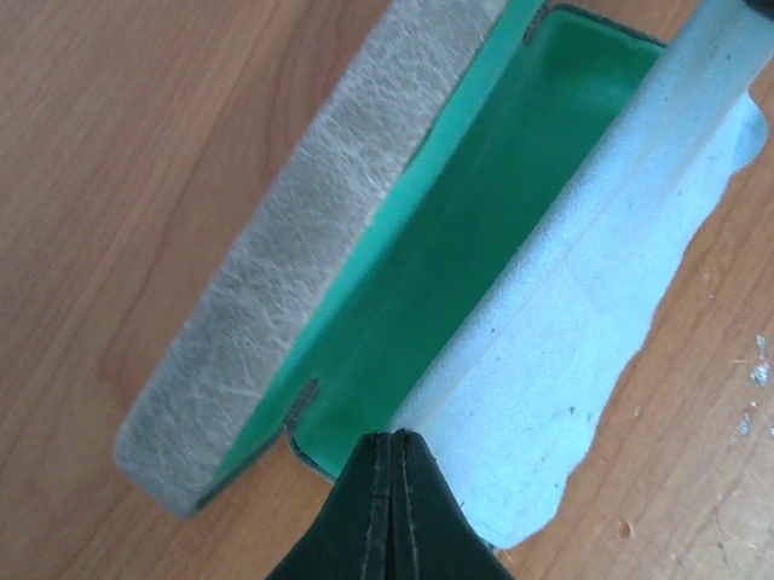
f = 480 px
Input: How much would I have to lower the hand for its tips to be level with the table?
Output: The tool tip's height over the table is 5.2cm.
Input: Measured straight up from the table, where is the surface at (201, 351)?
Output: Relative to the table, the height of the surface at (201, 351) is 8.2cm.
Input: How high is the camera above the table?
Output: The camera is 15.1cm above the table.
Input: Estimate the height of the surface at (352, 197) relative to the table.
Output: Measured up from the table, the surface at (352, 197) is at 8.1cm.
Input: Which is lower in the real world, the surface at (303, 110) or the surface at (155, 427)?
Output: Of the surface at (303, 110) and the surface at (155, 427), the surface at (303, 110) is lower.
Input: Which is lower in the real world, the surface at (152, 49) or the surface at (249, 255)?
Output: The one that's lower is the surface at (152, 49).
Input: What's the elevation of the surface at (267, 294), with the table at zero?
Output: Relative to the table, the height of the surface at (267, 294) is 8.2cm.
